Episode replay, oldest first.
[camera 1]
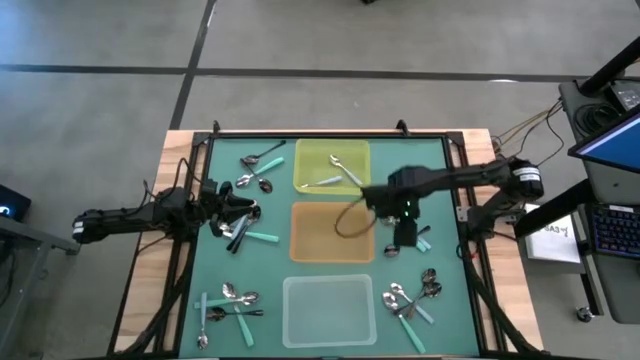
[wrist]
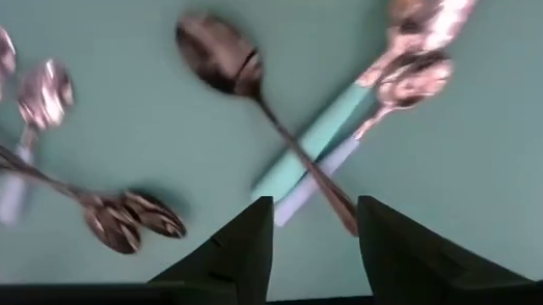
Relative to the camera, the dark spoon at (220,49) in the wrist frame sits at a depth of 21 centimetres.
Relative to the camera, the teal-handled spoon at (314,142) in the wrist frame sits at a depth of 24 centimetres.
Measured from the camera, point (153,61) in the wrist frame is 22 centimetres away.
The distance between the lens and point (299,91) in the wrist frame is 22 centimetres.
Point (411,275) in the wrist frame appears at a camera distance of 7 centimetres.
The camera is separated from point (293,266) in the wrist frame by 32 centimetres.
